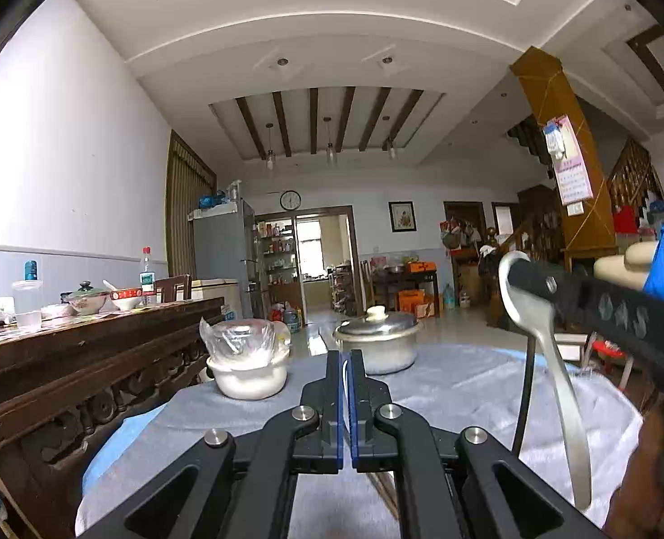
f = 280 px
If I'm looking through this camera, how far away is the point at (x=232, y=135) in m? -> 3.2m or so.
If I'm looking through this camera, how far away is the point at (x=479, y=204) in m? -> 5.0m or so.
If I'm looking through this camera, how far away is the point at (x=234, y=170) in m? -> 4.1m or so.
If I'm looking through this camera, how far away is the point at (x=545, y=247) in m? -> 2.8m or so.
If I'm looking through this camera, how far away is the point at (x=448, y=185) in m? -> 4.9m or so.
If I'm looking through this camera, how far away is the point at (x=537, y=128) in m? -> 3.1m or so.
